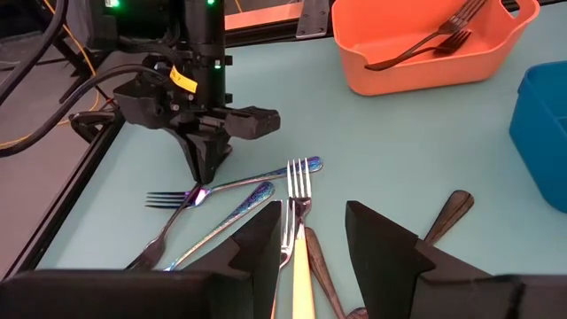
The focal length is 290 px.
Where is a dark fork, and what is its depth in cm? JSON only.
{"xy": [459, 19], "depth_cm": 37.9}
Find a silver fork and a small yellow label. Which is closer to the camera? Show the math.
Silver fork: at (160, 199), depth ≈ 34.8 cm
Small yellow label: at (183, 82), depth ≈ 25.1 cm
Comparison: 25.1 < 34.8
Answer: small yellow label
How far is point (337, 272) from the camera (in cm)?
25.2
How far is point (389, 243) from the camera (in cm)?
7.1
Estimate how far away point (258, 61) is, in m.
0.478
